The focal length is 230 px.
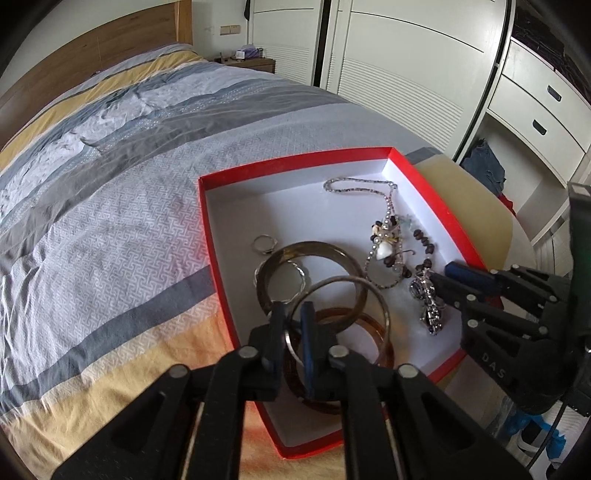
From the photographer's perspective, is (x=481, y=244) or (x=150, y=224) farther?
(x=481, y=244)

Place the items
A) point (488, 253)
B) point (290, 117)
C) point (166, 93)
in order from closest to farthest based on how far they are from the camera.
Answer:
point (488, 253) → point (290, 117) → point (166, 93)

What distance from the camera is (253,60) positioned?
3.809 ft

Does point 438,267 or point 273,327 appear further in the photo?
point 438,267

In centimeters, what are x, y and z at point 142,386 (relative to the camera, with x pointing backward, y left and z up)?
(-11.0, 10.5, -9.5)

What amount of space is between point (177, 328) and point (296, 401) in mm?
95

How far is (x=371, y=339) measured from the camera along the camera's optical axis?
147 mm

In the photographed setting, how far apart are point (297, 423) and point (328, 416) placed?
0.067 feet

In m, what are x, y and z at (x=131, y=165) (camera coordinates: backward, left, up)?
(-0.232, 0.216, 0.111)

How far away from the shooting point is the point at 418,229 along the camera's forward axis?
199mm

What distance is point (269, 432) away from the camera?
8.5cm

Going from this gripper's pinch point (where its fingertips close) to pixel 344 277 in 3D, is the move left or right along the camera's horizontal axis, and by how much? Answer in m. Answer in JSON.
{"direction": "right", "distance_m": 0.036}

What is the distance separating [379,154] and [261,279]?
0.182m

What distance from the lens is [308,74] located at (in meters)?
1.110

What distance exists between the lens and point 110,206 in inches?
7.54

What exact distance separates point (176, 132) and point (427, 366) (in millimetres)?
415

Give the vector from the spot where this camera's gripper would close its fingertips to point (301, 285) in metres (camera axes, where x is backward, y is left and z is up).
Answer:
(-0.036, -0.007, 0.007)

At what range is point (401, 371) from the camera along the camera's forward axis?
0.062 m

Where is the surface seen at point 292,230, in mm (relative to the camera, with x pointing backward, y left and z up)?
(-193, 0, 15)

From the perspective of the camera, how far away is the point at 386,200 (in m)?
0.222

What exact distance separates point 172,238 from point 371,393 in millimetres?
185

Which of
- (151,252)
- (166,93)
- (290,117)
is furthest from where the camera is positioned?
(166,93)

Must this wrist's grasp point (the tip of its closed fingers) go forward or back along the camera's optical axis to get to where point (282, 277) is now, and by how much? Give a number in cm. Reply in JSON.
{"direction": "forward", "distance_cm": 3.8}

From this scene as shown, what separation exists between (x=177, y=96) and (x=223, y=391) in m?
0.627

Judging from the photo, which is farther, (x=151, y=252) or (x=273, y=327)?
(x=151, y=252)

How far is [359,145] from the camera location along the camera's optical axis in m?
0.280

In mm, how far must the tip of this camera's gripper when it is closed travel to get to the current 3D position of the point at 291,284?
37
